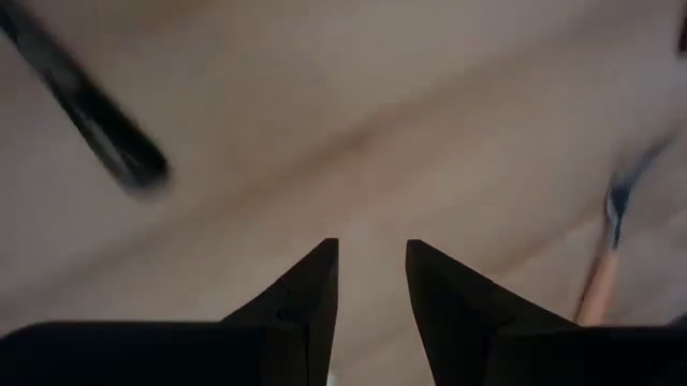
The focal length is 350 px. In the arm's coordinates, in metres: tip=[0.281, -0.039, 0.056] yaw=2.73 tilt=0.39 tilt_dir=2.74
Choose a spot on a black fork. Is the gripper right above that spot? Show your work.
Black fork: pixel (92, 107)
Spot straight below the gripper: (314, 192)
Error right in the image: about -0.082 m
Error up in the image: about 0.044 m
Image right, in the arm's axes = (cos(yaw), sin(yaw)) = (cos(2.73), sin(2.73)) = (-0.916, 0.400)
Image up, in the arm's axes = (-sin(yaw), cos(yaw)) = (-0.400, -0.916)
Move = error right * image right + error up * image up = -0.082 * (-0.916, 0.400) + 0.044 * (-0.400, -0.916) = (0.058, -0.073) m
New position = tip + move = (0.281, -0.039) + (0.058, -0.073) = (0.339, -0.112) m
Length of the move = sqrt(0.058^2 + (-0.073)^2) = 0.093 m
Lined up (within 0.02 m)? 0.093 >= 0.02, so no
